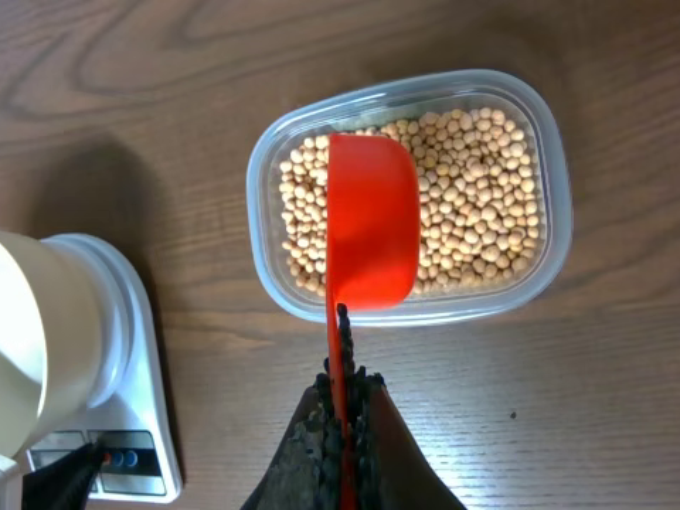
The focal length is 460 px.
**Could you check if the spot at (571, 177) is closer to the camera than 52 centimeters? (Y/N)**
Y

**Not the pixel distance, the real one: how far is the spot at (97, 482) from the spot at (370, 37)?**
40.8 centimeters

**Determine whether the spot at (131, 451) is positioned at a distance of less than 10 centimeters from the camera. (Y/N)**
N

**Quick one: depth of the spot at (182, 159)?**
35.3 centimeters

